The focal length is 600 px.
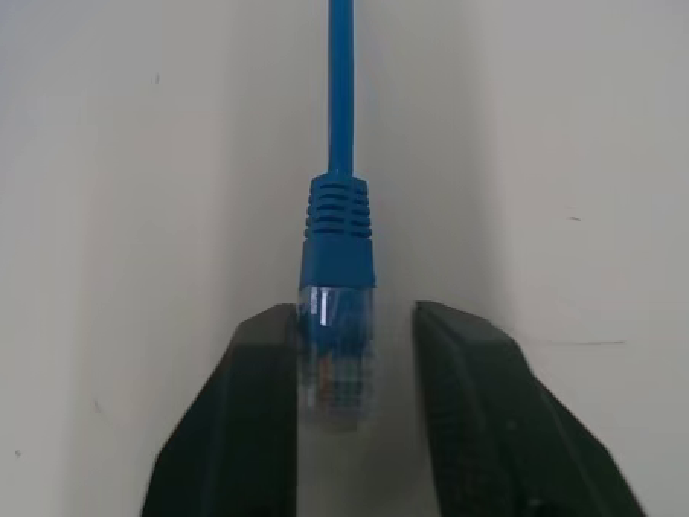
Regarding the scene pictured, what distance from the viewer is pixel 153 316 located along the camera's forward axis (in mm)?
109

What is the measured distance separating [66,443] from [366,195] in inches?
2.72

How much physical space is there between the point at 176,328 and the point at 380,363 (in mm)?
38

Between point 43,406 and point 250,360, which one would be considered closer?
point 250,360

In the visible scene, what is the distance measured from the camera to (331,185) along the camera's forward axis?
101 mm

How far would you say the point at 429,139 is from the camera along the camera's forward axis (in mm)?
112

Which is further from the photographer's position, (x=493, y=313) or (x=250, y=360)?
(x=493, y=313)

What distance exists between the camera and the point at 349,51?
11.3cm

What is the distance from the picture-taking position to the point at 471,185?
10.9cm

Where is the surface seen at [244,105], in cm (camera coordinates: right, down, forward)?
(-2.0, -3.0, 11.9)

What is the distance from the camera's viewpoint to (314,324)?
0.305ft

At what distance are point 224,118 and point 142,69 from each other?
23mm

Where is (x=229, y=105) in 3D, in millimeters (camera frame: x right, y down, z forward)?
(-23, -30, 119)

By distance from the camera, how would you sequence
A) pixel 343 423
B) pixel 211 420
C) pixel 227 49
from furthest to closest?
pixel 227 49 > pixel 343 423 > pixel 211 420

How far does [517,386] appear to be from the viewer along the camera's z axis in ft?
0.238

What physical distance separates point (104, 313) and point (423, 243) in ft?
0.198

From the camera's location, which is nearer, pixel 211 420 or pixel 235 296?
pixel 211 420

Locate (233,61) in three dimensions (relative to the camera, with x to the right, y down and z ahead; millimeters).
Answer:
(-22, -40, 122)

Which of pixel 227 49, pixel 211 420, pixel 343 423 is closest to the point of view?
pixel 211 420

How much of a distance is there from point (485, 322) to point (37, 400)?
81 mm

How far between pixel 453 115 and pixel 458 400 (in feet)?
0.194

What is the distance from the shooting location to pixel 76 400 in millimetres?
106

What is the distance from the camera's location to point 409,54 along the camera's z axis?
11.7 cm
